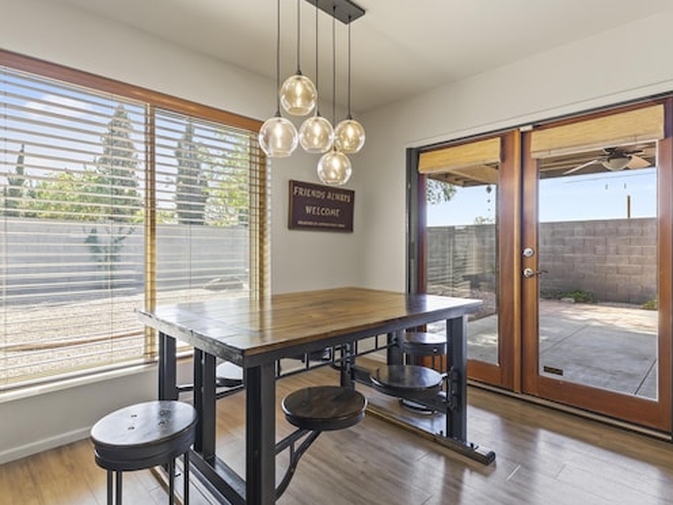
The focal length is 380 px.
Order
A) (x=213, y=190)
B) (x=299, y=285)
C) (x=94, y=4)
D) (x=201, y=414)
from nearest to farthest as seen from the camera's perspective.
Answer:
(x=201, y=414) < (x=94, y=4) < (x=213, y=190) < (x=299, y=285)

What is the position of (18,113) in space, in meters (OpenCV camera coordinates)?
(-1.79, -0.78, 2.07)

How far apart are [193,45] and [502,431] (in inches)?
132

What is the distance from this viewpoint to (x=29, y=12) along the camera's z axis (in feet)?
6.80

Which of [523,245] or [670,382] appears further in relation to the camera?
[523,245]

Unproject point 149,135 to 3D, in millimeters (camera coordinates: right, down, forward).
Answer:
(-1288, -808, 2568)

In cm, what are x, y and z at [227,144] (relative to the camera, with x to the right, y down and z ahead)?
(-88, -87, 302)

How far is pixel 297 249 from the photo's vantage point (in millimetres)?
3508

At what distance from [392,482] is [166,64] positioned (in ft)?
9.69

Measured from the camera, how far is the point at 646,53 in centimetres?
244

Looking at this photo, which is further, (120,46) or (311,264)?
(311,264)

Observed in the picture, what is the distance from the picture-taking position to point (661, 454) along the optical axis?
2.21 meters

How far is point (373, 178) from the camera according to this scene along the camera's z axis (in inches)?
157

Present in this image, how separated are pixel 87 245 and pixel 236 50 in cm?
172

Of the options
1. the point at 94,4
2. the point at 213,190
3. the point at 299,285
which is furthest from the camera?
the point at 299,285

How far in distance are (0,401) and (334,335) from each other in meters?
1.91

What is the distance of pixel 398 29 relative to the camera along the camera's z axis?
252cm

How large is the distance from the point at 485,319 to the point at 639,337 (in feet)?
3.26

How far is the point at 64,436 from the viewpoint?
7.11 ft

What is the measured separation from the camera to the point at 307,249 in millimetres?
3586

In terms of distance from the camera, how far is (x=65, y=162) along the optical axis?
2219 millimetres

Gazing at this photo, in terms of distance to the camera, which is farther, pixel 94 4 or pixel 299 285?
pixel 299 285

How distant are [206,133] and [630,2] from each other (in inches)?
111
